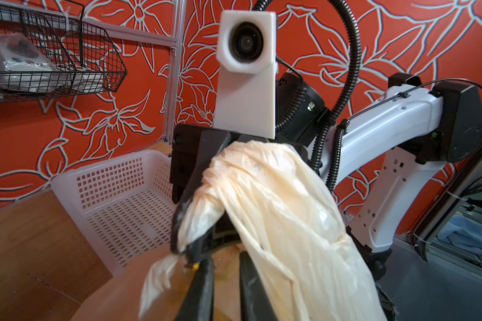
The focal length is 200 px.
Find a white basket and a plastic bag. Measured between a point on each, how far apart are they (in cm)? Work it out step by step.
White basket: pixel (113, 195), depth ≈ 53.5 cm
Plastic bag: pixel (274, 197), depth ≈ 8.7 cm
Gap across the image ≈ 33.4 cm
Depth gap = 53.5 - 8.7 = 44.8 cm
Total distance = √(gap across the image² + depth gap²) = √(33.4² + 44.8²) = 55.9 cm
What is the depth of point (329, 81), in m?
0.638
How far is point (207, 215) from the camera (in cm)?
7.7
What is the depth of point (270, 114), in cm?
14.3
